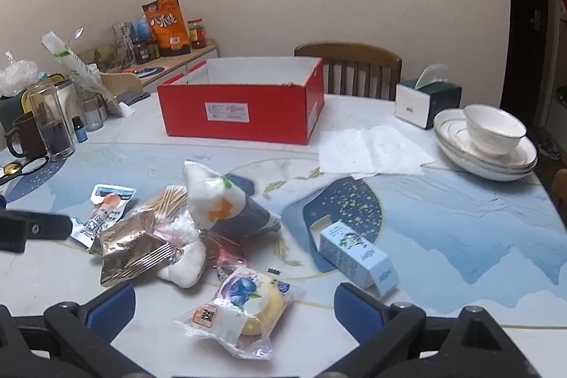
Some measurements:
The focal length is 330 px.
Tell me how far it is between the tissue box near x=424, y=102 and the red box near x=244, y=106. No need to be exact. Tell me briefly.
It comes to 14 in.
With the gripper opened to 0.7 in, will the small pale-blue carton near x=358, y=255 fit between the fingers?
No
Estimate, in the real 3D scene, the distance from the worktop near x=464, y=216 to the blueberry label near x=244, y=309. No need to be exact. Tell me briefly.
Straight line: 13 in.
